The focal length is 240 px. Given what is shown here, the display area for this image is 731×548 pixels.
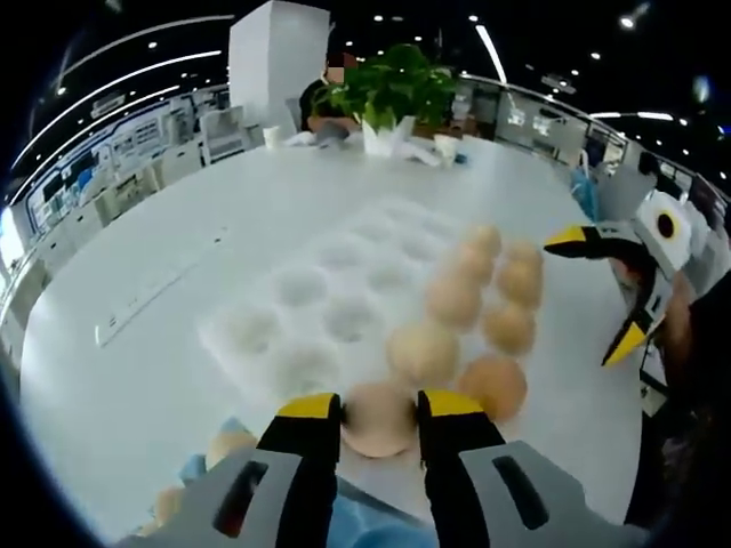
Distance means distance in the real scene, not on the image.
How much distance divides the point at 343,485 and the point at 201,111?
654.4 cm

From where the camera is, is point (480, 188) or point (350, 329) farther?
point (480, 188)

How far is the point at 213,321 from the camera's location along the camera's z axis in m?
0.155

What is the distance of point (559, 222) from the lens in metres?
0.412

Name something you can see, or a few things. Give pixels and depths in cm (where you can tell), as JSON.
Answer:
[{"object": "white egg tray", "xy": [286, 330], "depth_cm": 15.7}, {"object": "blue tray", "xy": [211, 462]}, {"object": "potted plant", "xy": [388, 85], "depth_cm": 41.7}]

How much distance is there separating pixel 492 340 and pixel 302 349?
0.420ft

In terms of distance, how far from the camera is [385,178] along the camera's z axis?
478mm

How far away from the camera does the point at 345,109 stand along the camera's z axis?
0.543 meters

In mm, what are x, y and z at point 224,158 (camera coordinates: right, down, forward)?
(-1574, -1283, 1959)

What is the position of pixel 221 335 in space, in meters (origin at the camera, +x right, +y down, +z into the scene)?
(-0.111, 0.040, 0.148)

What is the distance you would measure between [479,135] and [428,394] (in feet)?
20.754

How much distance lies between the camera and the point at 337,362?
5.60 inches

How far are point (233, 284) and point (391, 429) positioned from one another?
0.719 ft

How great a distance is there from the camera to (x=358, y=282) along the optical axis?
197mm

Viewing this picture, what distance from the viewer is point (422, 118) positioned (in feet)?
1.760

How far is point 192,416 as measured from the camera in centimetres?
12.6

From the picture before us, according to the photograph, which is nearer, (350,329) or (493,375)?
(493,375)

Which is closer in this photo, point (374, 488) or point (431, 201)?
point (374, 488)
